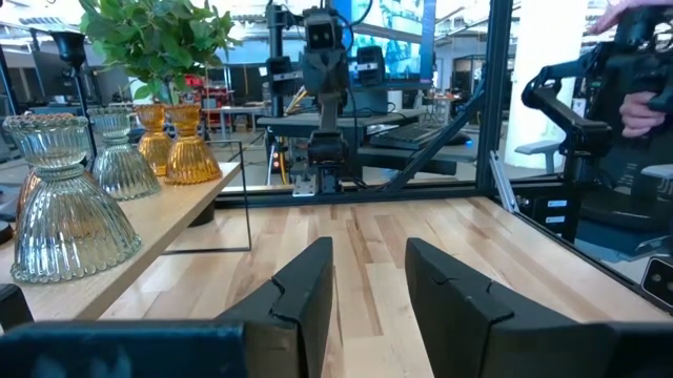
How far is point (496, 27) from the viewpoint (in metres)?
0.662

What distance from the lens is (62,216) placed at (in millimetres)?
298

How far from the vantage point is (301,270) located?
0.263 ft

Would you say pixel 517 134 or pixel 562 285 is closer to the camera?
pixel 562 285

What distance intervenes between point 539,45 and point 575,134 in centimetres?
247.4

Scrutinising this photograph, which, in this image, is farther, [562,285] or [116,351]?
[562,285]

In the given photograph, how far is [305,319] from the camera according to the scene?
64 mm

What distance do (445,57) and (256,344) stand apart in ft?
12.204

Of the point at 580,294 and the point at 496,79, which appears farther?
the point at 496,79

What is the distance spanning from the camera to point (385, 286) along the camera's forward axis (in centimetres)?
46.3

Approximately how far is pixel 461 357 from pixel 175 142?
60.8cm

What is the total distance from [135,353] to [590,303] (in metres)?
0.524

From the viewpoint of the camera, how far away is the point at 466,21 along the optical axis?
319.6cm

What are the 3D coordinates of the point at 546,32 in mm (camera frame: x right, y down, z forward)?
(1658, -1287, 2702)

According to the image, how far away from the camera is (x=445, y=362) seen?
0.077 m

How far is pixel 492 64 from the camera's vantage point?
2.261 ft

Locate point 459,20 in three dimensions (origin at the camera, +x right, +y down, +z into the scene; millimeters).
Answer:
(1133, -1631, 3204)
